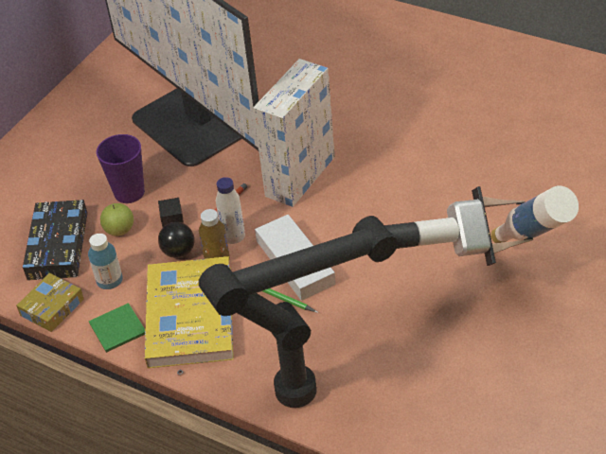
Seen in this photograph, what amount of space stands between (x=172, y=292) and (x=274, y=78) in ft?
2.088

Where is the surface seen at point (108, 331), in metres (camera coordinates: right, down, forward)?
(-0.337, 0.181, 2.073)

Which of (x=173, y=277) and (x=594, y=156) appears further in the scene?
(x=594, y=156)

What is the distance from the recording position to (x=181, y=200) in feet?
7.537

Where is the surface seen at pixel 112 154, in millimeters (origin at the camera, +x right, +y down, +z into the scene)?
(-365, -139, 2289)

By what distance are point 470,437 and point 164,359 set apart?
1.718ft

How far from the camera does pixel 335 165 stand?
2335mm

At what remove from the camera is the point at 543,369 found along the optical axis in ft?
6.420

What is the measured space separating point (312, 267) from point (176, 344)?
0.340 meters

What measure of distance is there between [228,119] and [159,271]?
342mm

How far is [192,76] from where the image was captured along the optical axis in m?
2.311

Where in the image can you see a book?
(184,317)

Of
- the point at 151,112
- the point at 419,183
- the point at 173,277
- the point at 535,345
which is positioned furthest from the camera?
the point at 151,112

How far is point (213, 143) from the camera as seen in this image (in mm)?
2392

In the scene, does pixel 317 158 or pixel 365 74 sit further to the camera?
pixel 365 74

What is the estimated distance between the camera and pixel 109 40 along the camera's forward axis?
2676 millimetres

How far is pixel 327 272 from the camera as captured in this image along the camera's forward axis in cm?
209.4

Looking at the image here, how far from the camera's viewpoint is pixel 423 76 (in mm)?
2505
